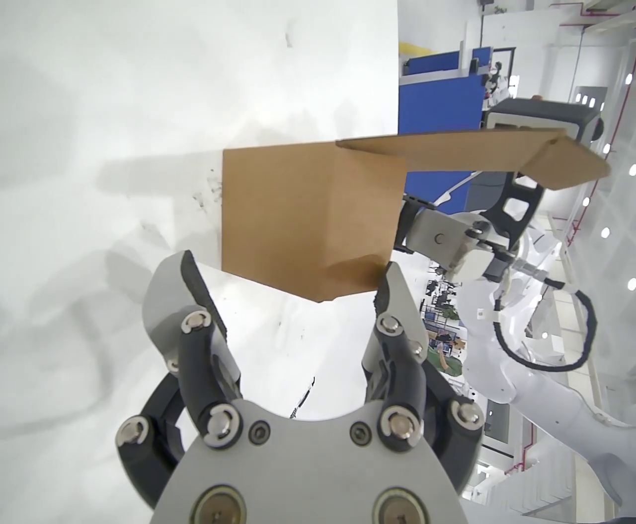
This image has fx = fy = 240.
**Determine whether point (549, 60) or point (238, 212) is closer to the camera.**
point (238, 212)

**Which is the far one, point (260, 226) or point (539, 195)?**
point (539, 195)

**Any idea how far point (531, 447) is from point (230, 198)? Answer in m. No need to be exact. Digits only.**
7.41

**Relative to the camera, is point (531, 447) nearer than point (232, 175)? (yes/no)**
no

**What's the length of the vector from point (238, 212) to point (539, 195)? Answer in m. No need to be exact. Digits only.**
0.25

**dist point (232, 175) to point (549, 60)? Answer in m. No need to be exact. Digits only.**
8.20

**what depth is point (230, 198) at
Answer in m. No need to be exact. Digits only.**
0.15

